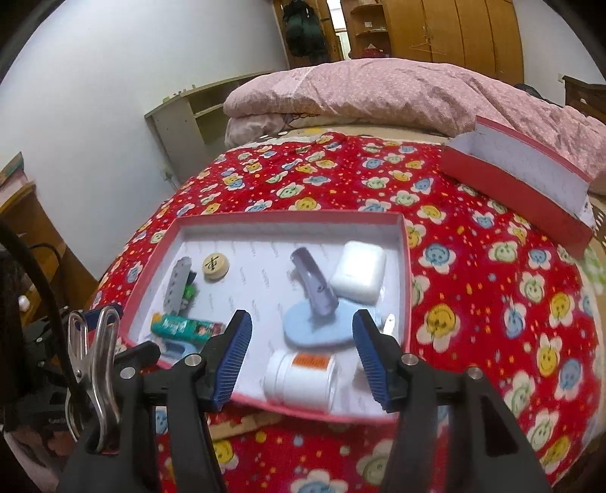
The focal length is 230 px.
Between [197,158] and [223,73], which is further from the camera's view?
[223,73]

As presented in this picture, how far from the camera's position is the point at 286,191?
0.33 meters

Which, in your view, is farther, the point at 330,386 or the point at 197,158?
the point at 197,158

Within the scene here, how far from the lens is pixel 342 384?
15.4cm

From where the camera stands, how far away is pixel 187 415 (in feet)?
0.16

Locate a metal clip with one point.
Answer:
[95,364]

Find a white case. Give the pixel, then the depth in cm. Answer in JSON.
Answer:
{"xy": [359, 271], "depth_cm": 18.6}

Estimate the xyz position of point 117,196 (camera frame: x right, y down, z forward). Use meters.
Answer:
(-1.079, -0.338, 1.005)

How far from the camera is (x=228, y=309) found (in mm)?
215

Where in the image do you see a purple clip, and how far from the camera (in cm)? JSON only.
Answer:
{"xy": [316, 284], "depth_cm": 18.7}

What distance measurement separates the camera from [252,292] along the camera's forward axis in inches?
8.70

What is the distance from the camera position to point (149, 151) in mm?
1141

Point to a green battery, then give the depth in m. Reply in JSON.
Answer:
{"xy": [182, 327], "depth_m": 0.190}

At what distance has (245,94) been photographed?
2.132 feet

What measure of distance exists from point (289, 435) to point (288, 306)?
0.368 feet

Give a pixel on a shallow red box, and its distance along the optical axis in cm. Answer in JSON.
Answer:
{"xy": [406, 266], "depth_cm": 17.5}

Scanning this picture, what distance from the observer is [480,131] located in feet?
1.02

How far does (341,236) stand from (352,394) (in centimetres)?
14.9

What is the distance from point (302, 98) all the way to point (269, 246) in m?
0.56

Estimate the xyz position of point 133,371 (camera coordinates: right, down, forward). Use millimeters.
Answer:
(-63, 43, 61)

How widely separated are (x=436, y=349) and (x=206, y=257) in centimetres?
26.0

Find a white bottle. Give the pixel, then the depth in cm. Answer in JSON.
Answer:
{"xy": [299, 377], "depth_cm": 12.9}

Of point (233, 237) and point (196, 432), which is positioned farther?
point (233, 237)
